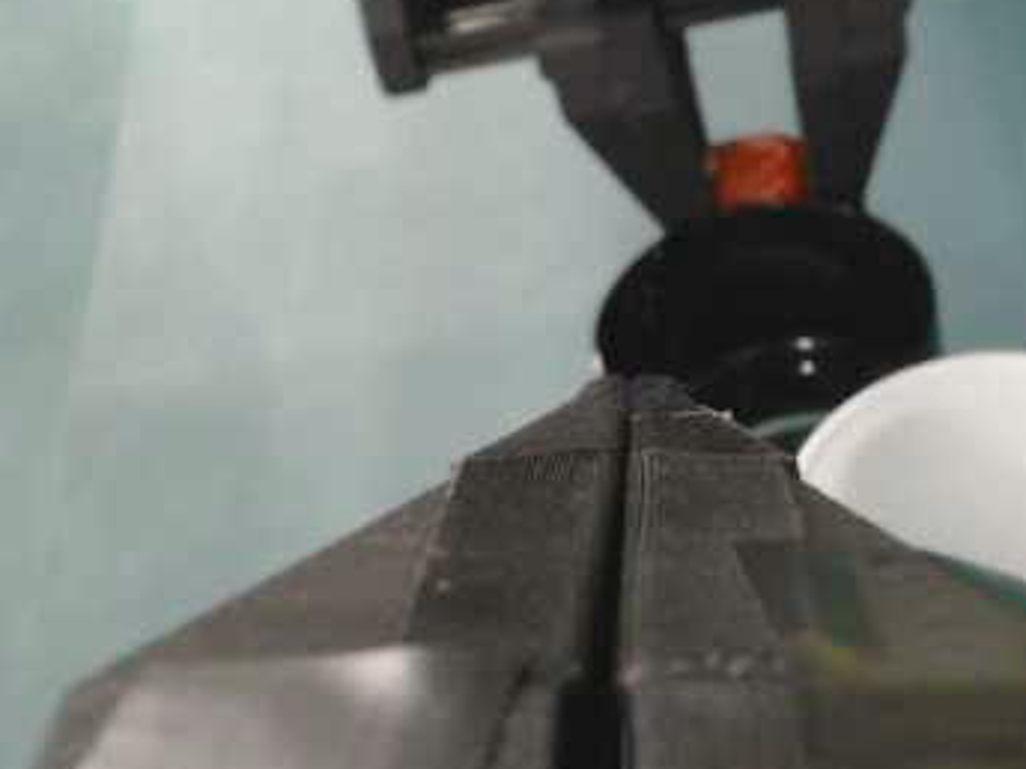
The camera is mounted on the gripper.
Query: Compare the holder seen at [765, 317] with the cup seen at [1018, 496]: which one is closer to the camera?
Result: The cup sits closer.
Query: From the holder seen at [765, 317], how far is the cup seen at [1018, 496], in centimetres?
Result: Close to 8.8 cm.
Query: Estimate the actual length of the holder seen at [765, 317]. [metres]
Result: I make the holder seen at [765, 317] about 0.075 m.
